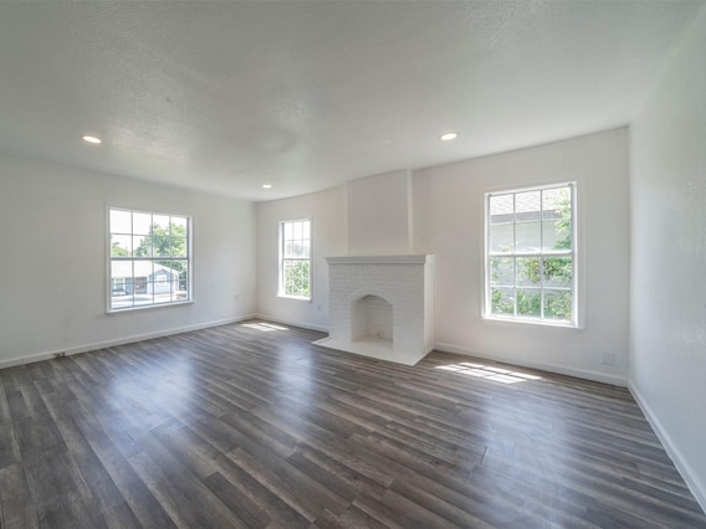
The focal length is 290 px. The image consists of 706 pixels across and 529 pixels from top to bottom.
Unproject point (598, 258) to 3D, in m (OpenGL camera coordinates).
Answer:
(2.58, 0.06, -3.12)

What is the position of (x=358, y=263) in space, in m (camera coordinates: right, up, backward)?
(0.08, 0.01, -4.51)

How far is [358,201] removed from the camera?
4.64m

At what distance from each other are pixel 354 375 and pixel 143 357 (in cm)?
291

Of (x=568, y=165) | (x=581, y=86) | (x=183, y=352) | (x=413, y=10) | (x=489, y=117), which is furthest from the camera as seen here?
(x=183, y=352)

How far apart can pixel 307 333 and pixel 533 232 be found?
3813 mm

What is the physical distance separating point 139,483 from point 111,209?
4.14 metres

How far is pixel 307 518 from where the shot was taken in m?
1.48

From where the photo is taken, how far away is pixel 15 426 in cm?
222

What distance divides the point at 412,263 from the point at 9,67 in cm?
398

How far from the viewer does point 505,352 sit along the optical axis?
3.65 meters

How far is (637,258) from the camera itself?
9.00ft

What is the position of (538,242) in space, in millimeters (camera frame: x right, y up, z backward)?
(2205, 259, -3504)

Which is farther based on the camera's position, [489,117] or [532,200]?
[532,200]

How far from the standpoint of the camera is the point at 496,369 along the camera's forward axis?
136 inches

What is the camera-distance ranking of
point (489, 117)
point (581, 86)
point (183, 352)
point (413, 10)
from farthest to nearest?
1. point (183, 352)
2. point (489, 117)
3. point (581, 86)
4. point (413, 10)

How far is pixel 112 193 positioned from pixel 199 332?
8.62 feet

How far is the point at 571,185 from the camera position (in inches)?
130

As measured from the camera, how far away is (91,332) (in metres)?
4.06

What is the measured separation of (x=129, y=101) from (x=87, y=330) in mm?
3544

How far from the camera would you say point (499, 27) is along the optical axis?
5.37 ft

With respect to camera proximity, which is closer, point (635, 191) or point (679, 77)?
point (679, 77)

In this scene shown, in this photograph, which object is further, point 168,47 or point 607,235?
point 607,235
